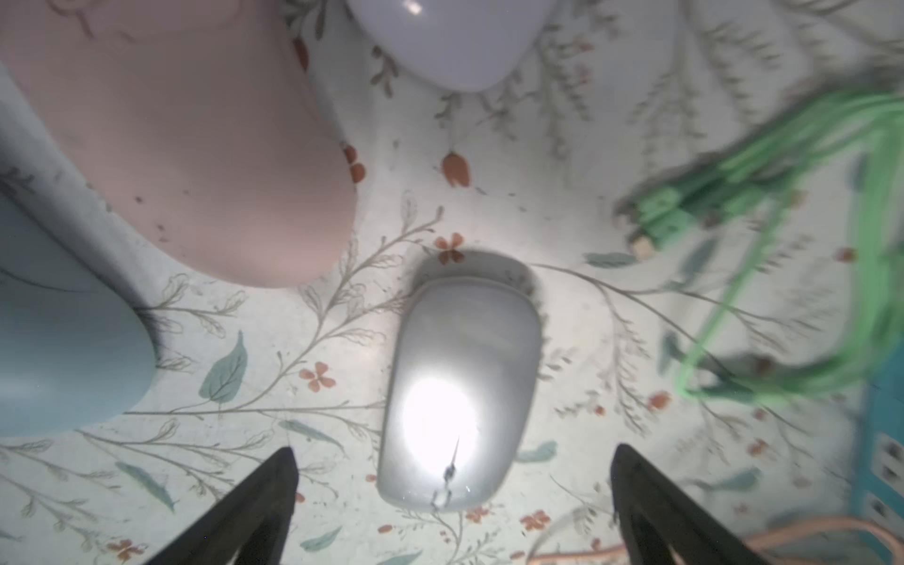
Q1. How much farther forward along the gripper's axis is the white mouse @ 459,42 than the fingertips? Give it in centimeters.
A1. about 3.8 cm

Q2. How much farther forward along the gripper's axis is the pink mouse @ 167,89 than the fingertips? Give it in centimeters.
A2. about 1.5 cm

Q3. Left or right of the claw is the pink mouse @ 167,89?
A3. left

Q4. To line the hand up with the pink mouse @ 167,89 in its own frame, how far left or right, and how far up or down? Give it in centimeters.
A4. 6.0 cm to the left; 9.2 cm up

